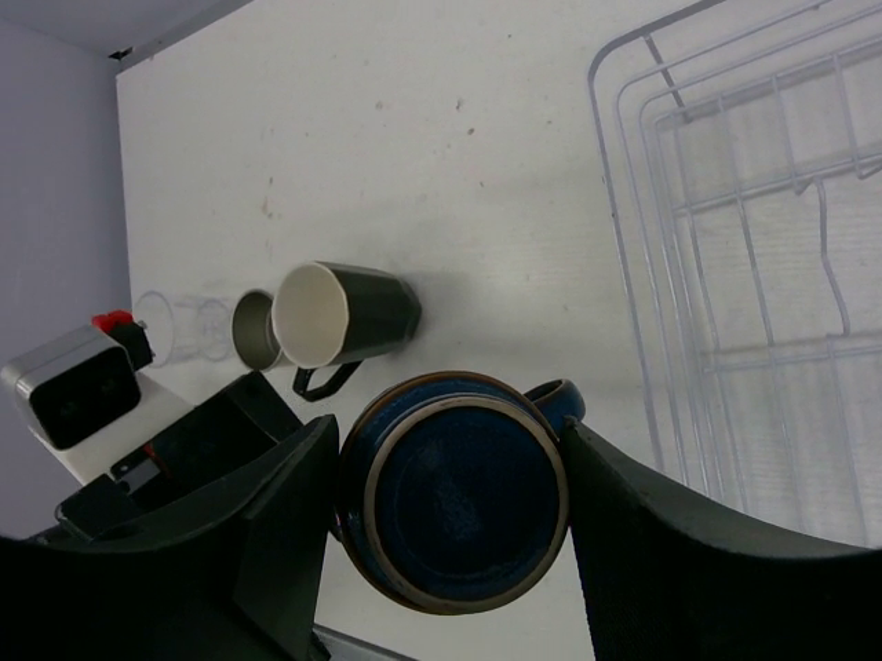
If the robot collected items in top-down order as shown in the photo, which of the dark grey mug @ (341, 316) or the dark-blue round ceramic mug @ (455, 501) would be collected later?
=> the dark-blue round ceramic mug
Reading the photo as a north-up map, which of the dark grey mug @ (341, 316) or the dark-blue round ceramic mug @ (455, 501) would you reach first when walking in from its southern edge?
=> the dark-blue round ceramic mug
